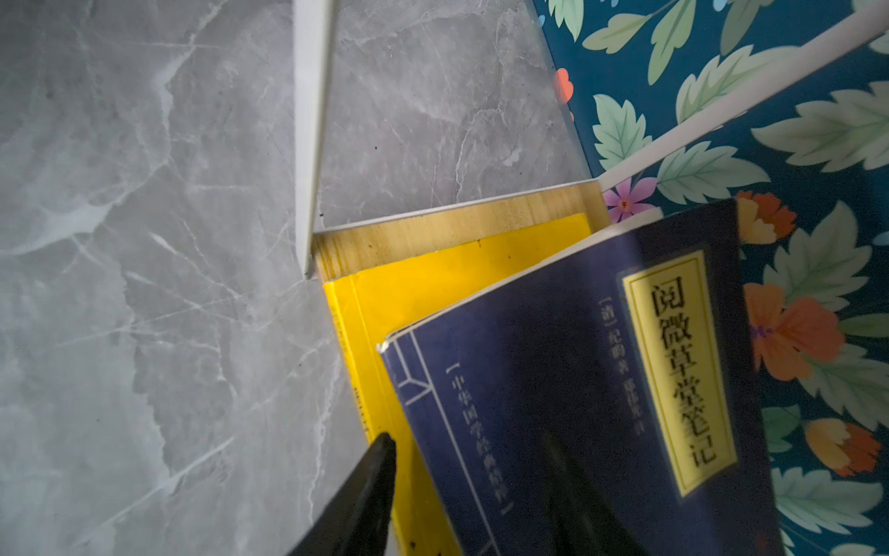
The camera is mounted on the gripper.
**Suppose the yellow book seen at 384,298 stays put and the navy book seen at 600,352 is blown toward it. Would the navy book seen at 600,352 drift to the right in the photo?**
no

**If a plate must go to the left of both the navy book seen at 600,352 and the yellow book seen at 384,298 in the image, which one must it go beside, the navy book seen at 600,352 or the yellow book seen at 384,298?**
the yellow book

